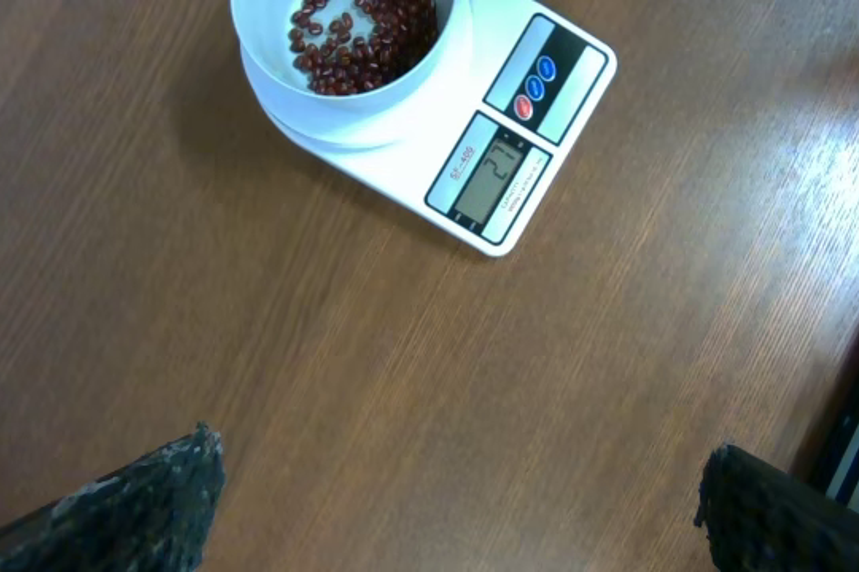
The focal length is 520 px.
[request] The small white digital scale @ <460, 150>: lateral and vertical shift needed to align the TCP? Measure in cm. Answer in a sentence.
[reply] To face the small white digital scale @ <460, 150> head-on, the hand should translate 0.6 centimetres to the left and 0.7 centimetres up.
[request] How far should I advance the hand so its fingertips are level with the small white digital scale @ <460, 150>? Measure in cm. Answer in a sentence.
[reply] Depth-wise, along the approach, the small white digital scale @ <460, 150> lies in front of the fingers by 25.5 centimetres.
